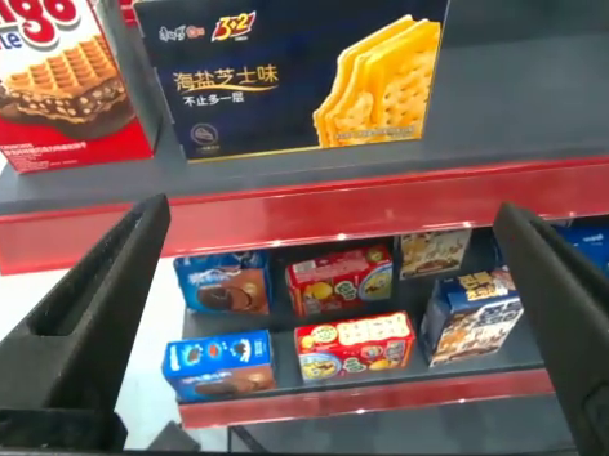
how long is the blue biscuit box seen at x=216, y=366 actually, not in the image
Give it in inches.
approximately 5.0 inches
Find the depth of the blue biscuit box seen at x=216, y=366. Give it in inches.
approximately 19.5 inches
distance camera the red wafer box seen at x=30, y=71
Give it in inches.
approximately 8.9 inches
